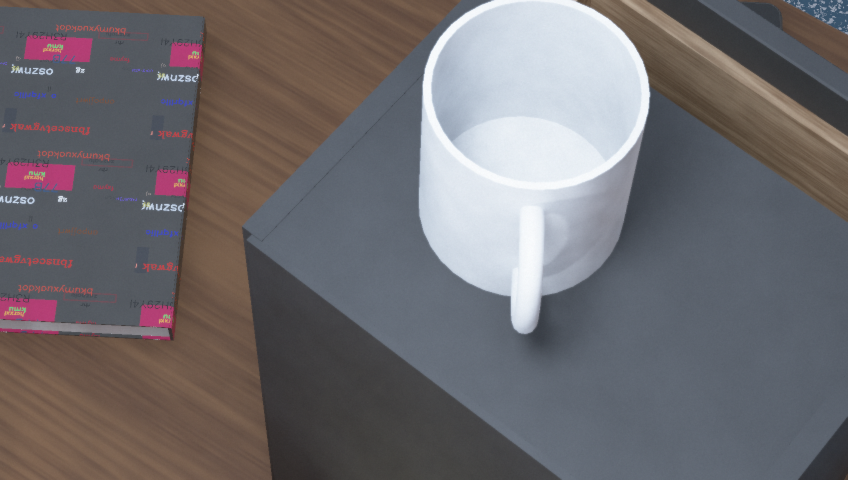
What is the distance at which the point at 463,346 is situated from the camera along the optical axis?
0.913m

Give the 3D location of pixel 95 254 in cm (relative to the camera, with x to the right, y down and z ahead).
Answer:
(-19.1, 0.8, 126.9)

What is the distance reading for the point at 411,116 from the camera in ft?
3.160

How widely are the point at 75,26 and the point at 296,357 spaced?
0.411m

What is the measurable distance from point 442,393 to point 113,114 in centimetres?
46.9

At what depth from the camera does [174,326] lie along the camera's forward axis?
126.4 centimetres

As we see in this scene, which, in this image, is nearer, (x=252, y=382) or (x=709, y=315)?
(x=709, y=315)

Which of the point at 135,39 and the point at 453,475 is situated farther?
the point at 135,39

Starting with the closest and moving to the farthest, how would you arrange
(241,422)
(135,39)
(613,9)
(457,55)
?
(457,55), (613,9), (241,422), (135,39)

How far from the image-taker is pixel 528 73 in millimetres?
927

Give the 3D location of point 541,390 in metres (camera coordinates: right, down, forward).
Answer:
(0.049, 0.063, 0.905)

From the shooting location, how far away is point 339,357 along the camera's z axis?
0.965 m

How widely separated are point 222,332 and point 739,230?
1.372 ft

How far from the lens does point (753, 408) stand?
0.903 meters

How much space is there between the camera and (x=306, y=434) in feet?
3.569

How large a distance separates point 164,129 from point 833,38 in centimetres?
42.2

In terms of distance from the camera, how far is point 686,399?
90.4cm
